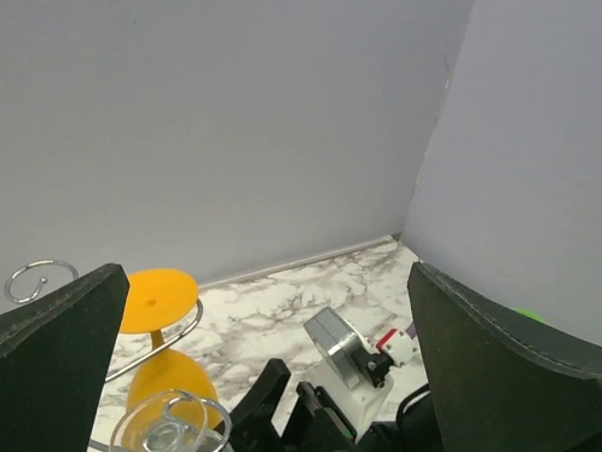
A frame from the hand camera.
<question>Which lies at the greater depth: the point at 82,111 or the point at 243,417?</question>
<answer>point at 82,111</answer>
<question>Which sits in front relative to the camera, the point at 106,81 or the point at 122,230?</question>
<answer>point at 106,81</answer>
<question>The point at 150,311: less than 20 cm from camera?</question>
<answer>No</answer>
